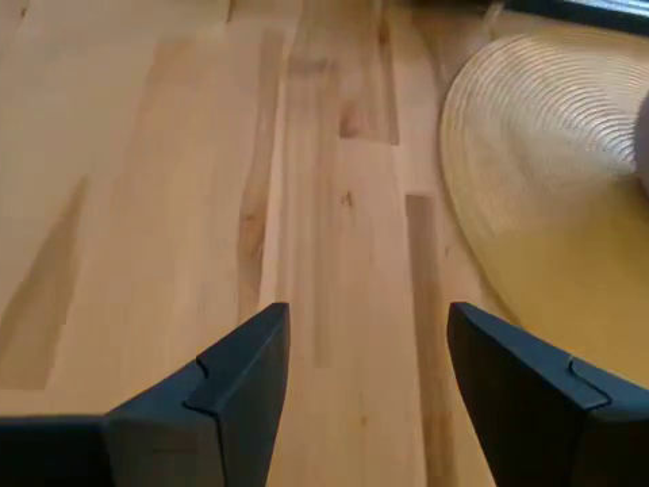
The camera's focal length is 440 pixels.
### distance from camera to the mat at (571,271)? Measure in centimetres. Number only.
27.7

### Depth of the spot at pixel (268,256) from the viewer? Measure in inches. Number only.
9.8

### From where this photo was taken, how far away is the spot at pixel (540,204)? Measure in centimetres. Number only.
29.7

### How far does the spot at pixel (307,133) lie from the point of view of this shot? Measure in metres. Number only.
0.295

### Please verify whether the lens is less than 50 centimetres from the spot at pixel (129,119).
Yes

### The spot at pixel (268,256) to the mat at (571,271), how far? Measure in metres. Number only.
0.192

